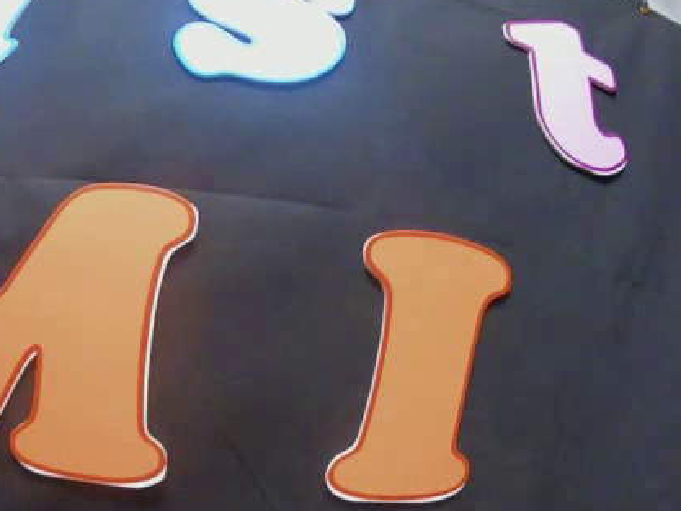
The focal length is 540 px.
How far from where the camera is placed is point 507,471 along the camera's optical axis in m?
0.301

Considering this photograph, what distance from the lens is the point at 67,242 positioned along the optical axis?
24.0 cm

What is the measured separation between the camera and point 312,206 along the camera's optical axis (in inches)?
10.92

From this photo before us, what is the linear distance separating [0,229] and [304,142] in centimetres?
17.0

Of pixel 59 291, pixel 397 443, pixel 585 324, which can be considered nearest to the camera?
pixel 59 291

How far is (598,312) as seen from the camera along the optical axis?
33.0 centimetres

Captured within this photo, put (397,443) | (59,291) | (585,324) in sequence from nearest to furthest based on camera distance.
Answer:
(59,291), (397,443), (585,324)

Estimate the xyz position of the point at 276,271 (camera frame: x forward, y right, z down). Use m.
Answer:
(0.269, -0.033, 0.009)

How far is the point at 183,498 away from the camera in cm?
24.6

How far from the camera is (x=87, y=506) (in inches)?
9.12

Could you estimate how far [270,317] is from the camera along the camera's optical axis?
10.45 inches

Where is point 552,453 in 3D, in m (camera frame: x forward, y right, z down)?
(0.313, 0.150, 0.140)

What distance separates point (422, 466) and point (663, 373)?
224mm

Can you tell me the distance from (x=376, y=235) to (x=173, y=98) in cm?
13.9

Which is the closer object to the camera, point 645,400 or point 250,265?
point 250,265

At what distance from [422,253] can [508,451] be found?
152 millimetres

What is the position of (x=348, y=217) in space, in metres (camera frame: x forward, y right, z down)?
(0.283, 0.005, -0.023)

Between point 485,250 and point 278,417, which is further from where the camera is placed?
point 485,250

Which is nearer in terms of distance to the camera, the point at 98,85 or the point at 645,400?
the point at 98,85

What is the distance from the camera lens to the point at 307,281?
273 mm

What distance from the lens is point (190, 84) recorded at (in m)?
0.271

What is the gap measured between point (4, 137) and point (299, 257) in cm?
18.0

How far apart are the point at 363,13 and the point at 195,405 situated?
0.947 feet
